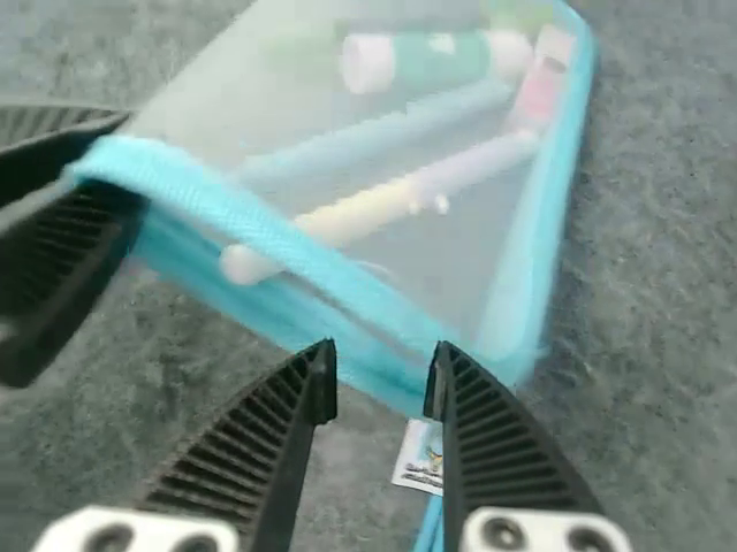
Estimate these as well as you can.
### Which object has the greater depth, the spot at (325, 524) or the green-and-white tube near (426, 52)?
green-and-white tube near (426, 52)

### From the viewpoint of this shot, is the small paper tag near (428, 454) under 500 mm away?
Yes

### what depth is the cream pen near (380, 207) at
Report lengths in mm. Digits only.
217

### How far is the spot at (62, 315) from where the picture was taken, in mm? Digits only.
123

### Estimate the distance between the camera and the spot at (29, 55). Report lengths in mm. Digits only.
255

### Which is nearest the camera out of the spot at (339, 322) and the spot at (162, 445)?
spot at (339, 322)

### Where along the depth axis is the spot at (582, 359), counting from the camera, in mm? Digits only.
231

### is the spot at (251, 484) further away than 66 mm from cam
Yes

